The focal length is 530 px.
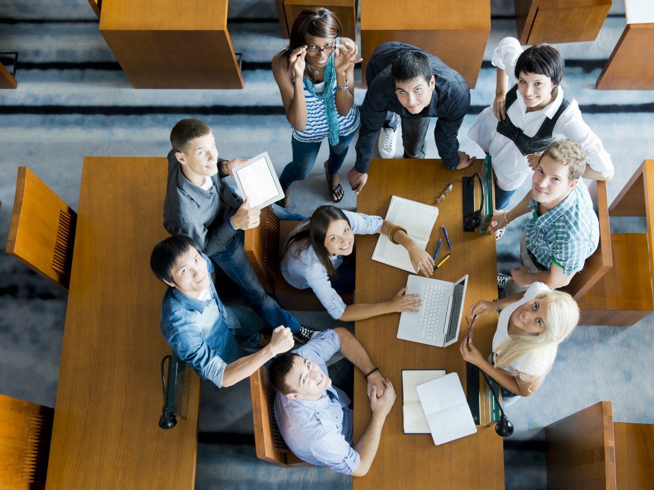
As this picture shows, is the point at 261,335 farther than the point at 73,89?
No

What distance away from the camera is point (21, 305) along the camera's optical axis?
11.5 feet

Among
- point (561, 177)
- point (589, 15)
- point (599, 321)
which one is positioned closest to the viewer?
point (561, 177)

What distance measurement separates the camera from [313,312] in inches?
134

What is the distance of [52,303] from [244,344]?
139 cm

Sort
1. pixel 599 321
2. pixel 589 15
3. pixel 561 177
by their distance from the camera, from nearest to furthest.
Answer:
pixel 561 177
pixel 599 321
pixel 589 15

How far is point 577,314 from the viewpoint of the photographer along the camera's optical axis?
82.6 inches

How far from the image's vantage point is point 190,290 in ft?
7.41

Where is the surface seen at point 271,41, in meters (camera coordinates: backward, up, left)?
(-4.17, 1.61, 0.43)

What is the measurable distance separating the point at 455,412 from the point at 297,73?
5.67 ft

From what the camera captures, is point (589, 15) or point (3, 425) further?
point (589, 15)

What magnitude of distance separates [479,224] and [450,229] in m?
0.14

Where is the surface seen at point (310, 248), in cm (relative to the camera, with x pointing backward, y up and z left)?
(-258, -2, 8)

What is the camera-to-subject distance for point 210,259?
2.91 meters

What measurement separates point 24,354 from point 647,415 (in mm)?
3837

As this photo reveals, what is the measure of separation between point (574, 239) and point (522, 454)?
4.84 feet

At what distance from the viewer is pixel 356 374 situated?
241cm

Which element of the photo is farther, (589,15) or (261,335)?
(589,15)

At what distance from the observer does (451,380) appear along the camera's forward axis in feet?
7.72

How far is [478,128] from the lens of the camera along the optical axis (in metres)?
2.93

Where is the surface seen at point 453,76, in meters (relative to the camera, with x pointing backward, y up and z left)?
(-2.46, 0.78, -0.58)

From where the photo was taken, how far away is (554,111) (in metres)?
2.33

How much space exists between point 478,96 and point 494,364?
2.30 meters
